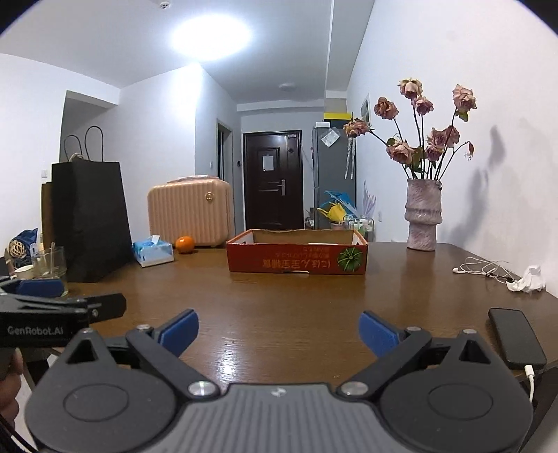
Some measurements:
Question: Checking: how far is the spot at pixel (124,213) from my camera right now (centimetres)? Roughly is fine. Write numbers in words.
Answer: seventy-two centimetres

Question: Is the spot at pixel (308,178) more remote from the camera than the spot at pixel (458,328)?
Answer: yep

Question: Which one is more distant from the lens: the spot at pixel (481,319) or the spot at pixel (332,240)?
Answer: the spot at pixel (332,240)

Question: Would you say the spot at pixel (369,338) sits under 21 centimetres away from the camera?
Answer: yep

